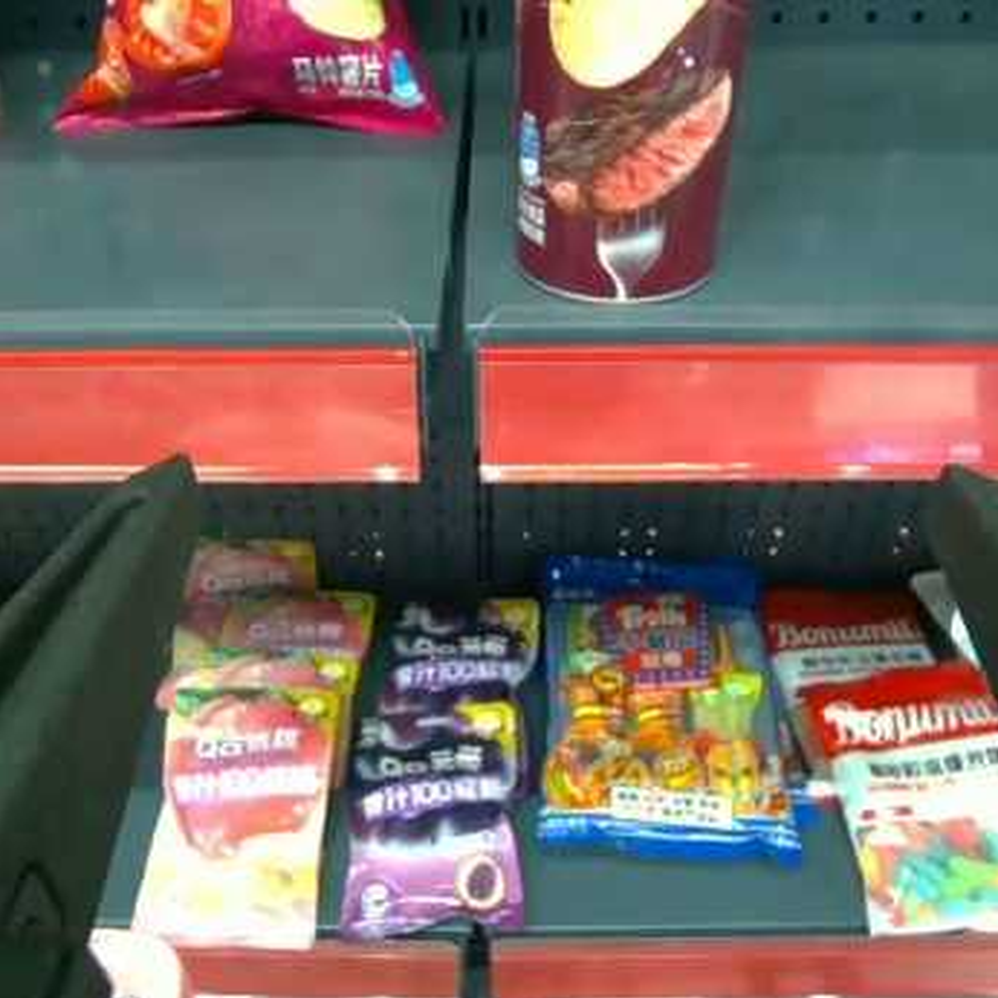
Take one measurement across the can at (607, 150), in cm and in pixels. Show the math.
True size ≈ 6.0 cm
Endpoints: (519, 150), (727, 150)
Size in pixels = 727 - 519 = 208 px
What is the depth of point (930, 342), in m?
0.262
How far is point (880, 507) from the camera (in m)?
0.715
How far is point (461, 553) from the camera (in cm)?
72.7
